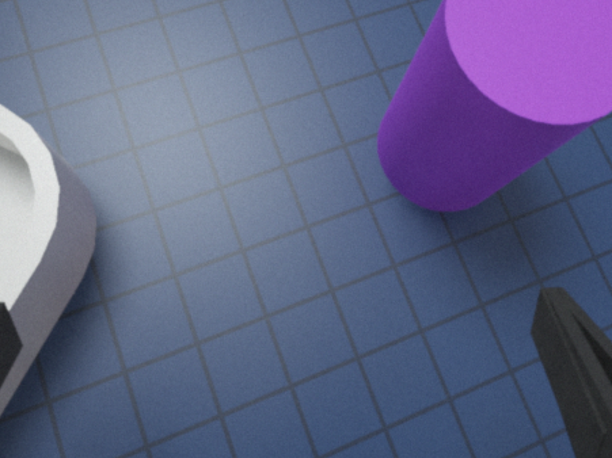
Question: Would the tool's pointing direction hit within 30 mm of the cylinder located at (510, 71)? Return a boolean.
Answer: false

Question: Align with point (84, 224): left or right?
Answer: left

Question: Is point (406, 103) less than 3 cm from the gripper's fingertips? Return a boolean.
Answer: false

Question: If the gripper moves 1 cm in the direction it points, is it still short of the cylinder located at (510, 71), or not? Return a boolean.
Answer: true

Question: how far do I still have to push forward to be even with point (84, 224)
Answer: approximately 4.9 cm

